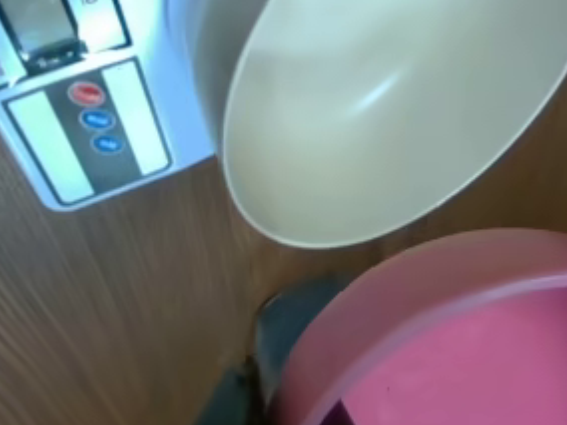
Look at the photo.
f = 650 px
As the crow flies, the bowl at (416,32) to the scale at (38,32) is 16.3cm.
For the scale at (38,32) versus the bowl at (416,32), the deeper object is the bowl.
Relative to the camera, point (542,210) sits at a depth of 63.6cm.
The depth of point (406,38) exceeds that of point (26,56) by 5.6cm.
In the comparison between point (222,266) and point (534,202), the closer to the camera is point (222,266).
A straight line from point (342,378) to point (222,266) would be 35.8cm long.
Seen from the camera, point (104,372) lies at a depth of 44.2cm.
